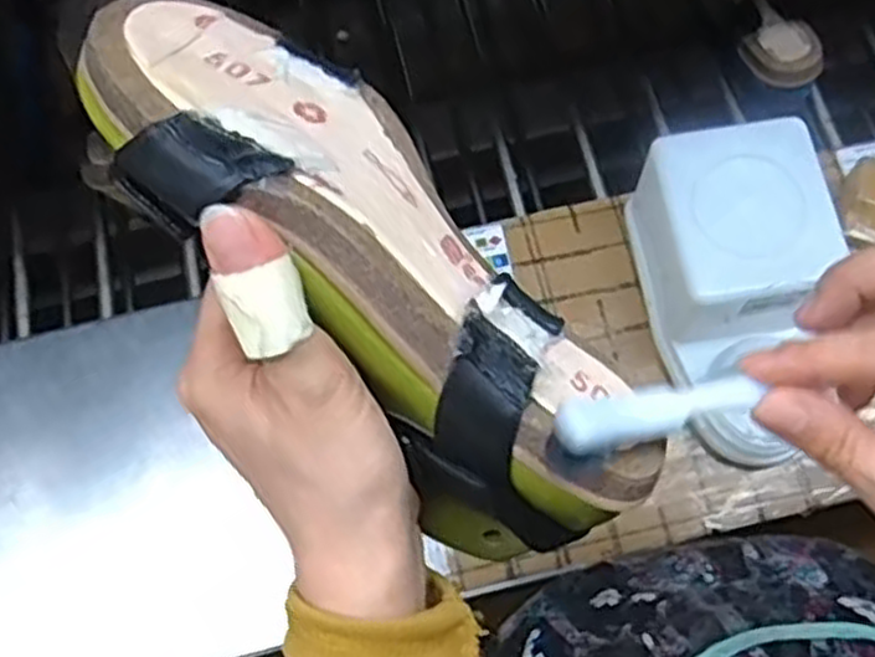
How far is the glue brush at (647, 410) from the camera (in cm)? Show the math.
Edges: (554, 423), (765, 392)
Physical size parallel to the image plane ≈ 5.9 cm
Size in pixels = √((765 − 554)² + (423 − 392)²) = 213 px
Focal length ≈ 880 px
Depth = focal length × physical size ÷ size in pixels = 880 × 5.9 ÷ 213 = 24.4 cm
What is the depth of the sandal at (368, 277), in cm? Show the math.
Edges: (105, 7), (606, 522)
Physical size parallel to the image plane ≈ 21.8 cm
Size in pixels = √((606 − 105)² + (522 − 7)²) = 718 px
Depth = focal length × physical size ÷ size in pixels = 880 × 21.8 ÷ 718 = 26.7 cm
